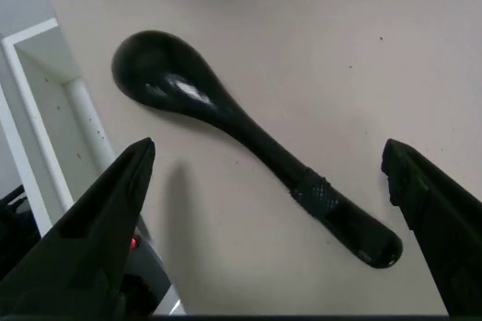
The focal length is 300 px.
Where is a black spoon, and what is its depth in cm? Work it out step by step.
Pixel: (166, 77)
Opposite edges: (121, 44), (400, 240)
Span in the image = sqrt((400 - 121)^2 + (240 - 44)^2) = 341 px
Real span ≈ 15.3 cm
Depth = focal length * real span / span in the image = 300 * 15.3 / 341 = 13.5 cm
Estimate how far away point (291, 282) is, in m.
0.127
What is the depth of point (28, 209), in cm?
66.1
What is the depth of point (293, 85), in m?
0.149
